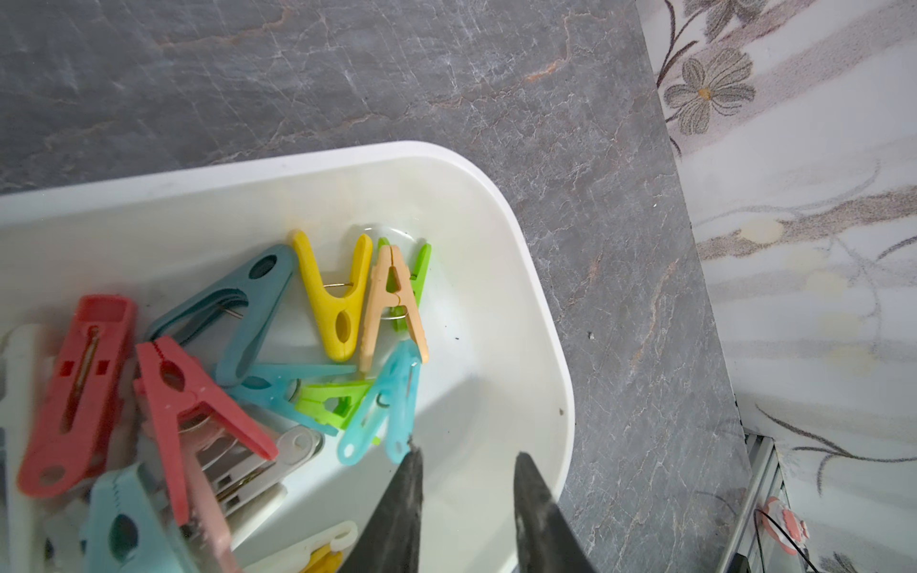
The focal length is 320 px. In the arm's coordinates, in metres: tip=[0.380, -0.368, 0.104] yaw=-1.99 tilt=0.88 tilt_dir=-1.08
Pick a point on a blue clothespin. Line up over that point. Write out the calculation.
Blue clothespin: at (389, 400)
Spot straight below the gripper: (391, 429)
Offset right in the picture ≈ 0.000 m
Offset up in the picture ≈ 0.010 m
Picture right, in the arm's axes = (cos(yaw), sin(yaw)) = (cos(-1.99), sin(-1.99)) = (-0.407, -0.913)
Picture up, in the arm's axes = (-sin(yaw), cos(yaw)) = (0.913, -0.407)
Move = offset right × picture right + offset up × picture up = 0.000 × (-0.407, -0.913) + 0.010 × (0.913, -0.407) = (0.009, -0.004) m
Goal = tip + move = (0.380, -0.368) + (0.009, -0.004) = (0.389, -0.372) m
Distance to move = √(0.009² + (-0.004)²) = 0.010 m
Lined up already (within 0.02 m)? 0.010 < 0.02, so yes
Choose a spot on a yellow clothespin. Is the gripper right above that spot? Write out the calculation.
Yellow clothespin: at (335, 311)
Spot straight below the gripper: (391, 429)
Offset right in the picture ≈ -0.022 m
Offset up in the picture ≈ 0.047 m
Picture right, in the arm's axes = (cos(yaw), sin(yaw)) = (cos(-1.99), sin(-1.99)) = (-0.407, -0.913)
Picture up, in the arm's axes = (-sin(yaw), cos(yaw)) = (0.913, -0.407)
Move = offset right × picture right + offset up × picture up = -0.022 × (-0.407, -0.913) + 0.047 × (0.913, -0.407) = (0.052, 0.001) m
Goal = tip + move = (0.380, -0.368) + (0.052, 0.001) = (0.432, -0.367) m
Distance to move = √(0.052² + 0.001²) = 0.052 m
Lined up (within 0.02 m)? 0.052 ≥ 0.02, so no
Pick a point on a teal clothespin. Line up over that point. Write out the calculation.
Teal clothespin: at (262, 388)
Spot straight below the gripper: (391, 429)
Offset right in the picture ≈ -0.048 m
Offset up in the picture ≈ 0.017 m
Picture right, in the arm's axes = (cos(yaw), sin(yaw)) = (cos(-1.99), sin(-1.99)) = (-0.407, -0.913)
Picture up, in the arm's axes = (-sin(yaw), cos(yaw)) = (0.913, -0.407)
Move = offset right × picture right + offset up × picture up = -0.048 × (-0.407, -0.913) + 0.017 × (0.913, -0.407) = (0.035, 0.037) m
Goal = tip + move = (0.380, -0.368) + (0.035, 0.037) = (0.415, -0.331) m
Distance to move = √(0.035² + 0.037²) = 0.051 m
Lined up already (within 0.02 m)? 0.051 ≥ 0.02, so no
